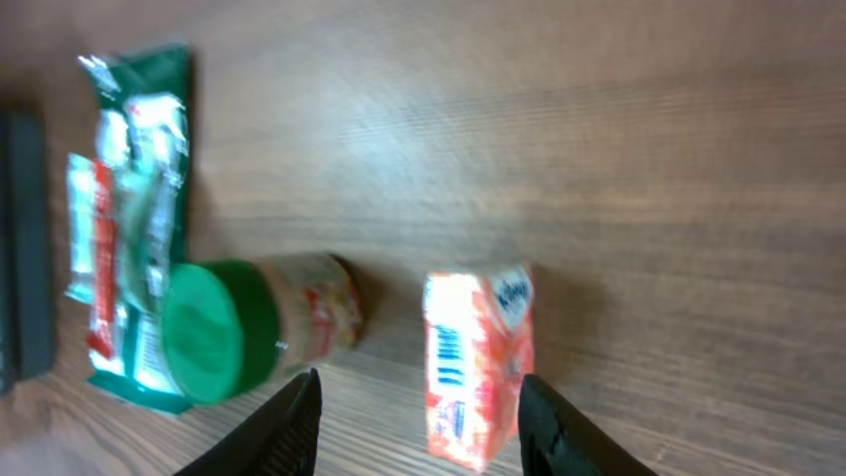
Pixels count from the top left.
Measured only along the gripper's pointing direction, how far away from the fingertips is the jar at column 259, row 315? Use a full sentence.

The approach depth from the fingertips to the jar at column 259, row 315 is about 86 mm.

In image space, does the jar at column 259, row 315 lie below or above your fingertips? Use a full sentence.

In the frame, the jar at column 259, row 315 is above the fingertips.

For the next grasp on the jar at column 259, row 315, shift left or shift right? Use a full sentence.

The lateral correction needed for the jar at column 259, row 315 is to the left.

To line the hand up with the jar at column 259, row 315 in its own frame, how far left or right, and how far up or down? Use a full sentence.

The gripper should go 71 mm to the left and 39 mm down.

